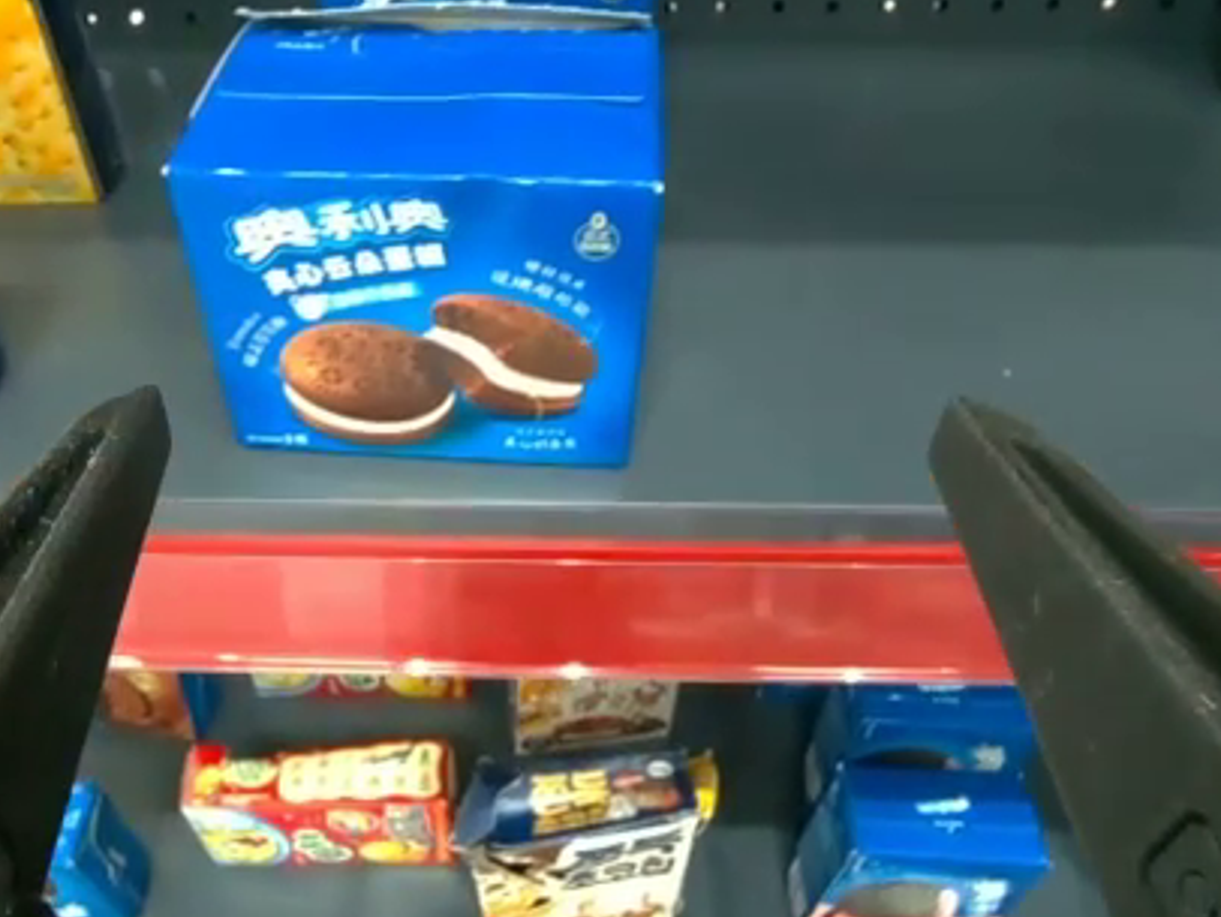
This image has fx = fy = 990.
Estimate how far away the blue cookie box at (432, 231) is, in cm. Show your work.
True size ≈ 10.7 cm
Endpoints: (179, 218), (653, 243)
Size in pixels = √((653 − 179)² + (243 − 218)²) = 475 px
Depth = focal length × true size ÷ size in pixels = 990 × 10.7 ÷ 475 = 22.3 cm
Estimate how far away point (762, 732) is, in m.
0.64
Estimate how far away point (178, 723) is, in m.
0.64
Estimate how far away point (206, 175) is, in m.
0.22
